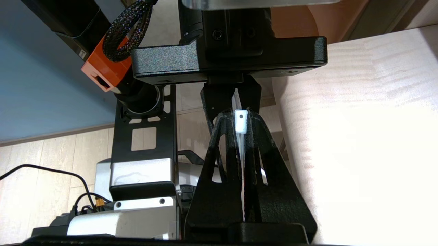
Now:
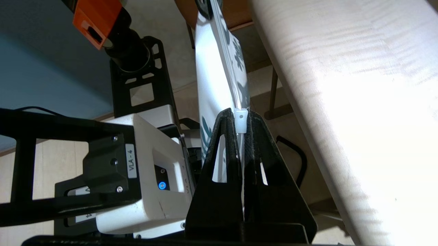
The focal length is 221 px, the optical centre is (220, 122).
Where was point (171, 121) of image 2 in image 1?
[170, 176]
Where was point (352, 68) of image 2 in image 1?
[380, 204]
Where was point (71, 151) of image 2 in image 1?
[69, 154]
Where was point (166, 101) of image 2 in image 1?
[167, 153]
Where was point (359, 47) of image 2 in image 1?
[391, 178]
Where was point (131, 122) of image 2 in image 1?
[113, 229]
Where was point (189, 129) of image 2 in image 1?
[190, 163]
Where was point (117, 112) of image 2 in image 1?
[115, 156]
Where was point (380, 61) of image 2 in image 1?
[416, 204]
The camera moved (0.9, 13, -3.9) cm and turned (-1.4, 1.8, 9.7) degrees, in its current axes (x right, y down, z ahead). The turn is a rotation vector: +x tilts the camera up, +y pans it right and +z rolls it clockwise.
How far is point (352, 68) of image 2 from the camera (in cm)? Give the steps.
In image 1: (380, 204)
Lens distortion: small
Without the rotation = (380, 204) rotated by (1.4, -1.8, -9.7) degrees = (379, 170)
Shift in y = 170 - 68 = 102 px
Pixels from centre = 170 - 122 = 48 px
Depth = (focal length * move down - pixels from centre * move ahead) / shift = (221 * 13 - 48 * (-3.9)) / 102 = (2873 - (-187.2)) / 102 = 3060.2 / 102 = 30.0 cm
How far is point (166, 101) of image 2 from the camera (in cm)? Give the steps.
In image 1: (167, 153)
Lens distortion: small
Without the rotation = (167, 153) rotated by (1.4, -1.8, -9.7) degrees = (165, 157)
Shift in y = 157 - 101 = 56 px
Pixels from centre = 157 - 122 = 35 px
Depth = (focal length * move down - pixels from centre * move ahead) / shift = (221 * 13 - 35 * (-3.9)) / 56 = (2873 - (-136.5)) / 56 = 3009.5 / 56 = 53.7 cm
